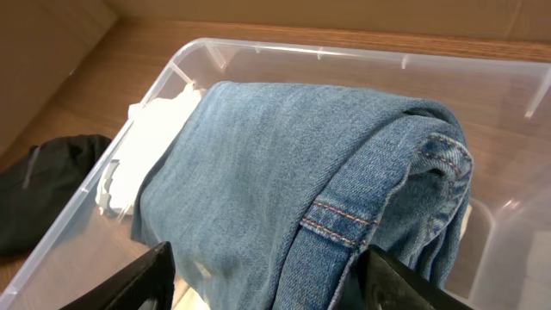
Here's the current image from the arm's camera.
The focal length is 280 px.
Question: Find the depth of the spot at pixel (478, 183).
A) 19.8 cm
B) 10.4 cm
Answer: A

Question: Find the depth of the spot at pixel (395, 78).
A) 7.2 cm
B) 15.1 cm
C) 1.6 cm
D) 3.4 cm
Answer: B

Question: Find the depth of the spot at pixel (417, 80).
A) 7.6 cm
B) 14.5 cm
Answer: B

